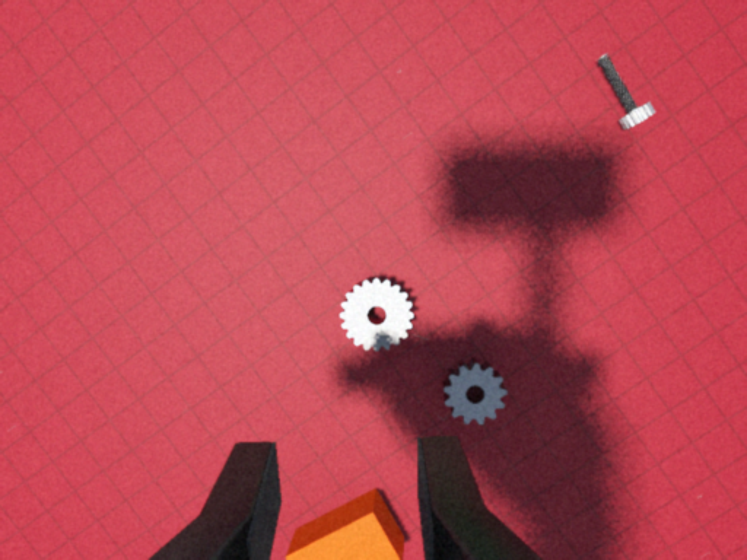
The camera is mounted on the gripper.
> Using the camera on my hand, how far up or down is pixel (210, 67) from where I point?
(a) up by 3.3 inches
(b) down by 3.3 inches
a
> Please estimate how far the gear at (375, 325) lies ahead of the gripper tips along its pointing axis.
(a) 5.3 inches
(b) 11.2 inches
a
> Horizontal alignment with the gear at (479, 401) requires moving which way, left or right?
(a) left
(b) right
b
> How far is the gear at (375, 325) displaced sideways from the gripper fingers?
Right by 0.3 inches.
> need the TCP aimed at the block at (350, 533), camera frame up or down?
(a) down
(b) up
a
> How far must the end effector move forward until its tips are level with the block at (350, 533)?
(a) 2.5 inches
(b) 4.2 inches
b
> In the photo, does the bolt at (625, 95) appear to the left of the hand?
(a) No
(b) Yes
a
> What forward advance puts the fingertips level with the bolt at (625, 95)?
(a) 6.4 inches
(b) 3.2 inches
a
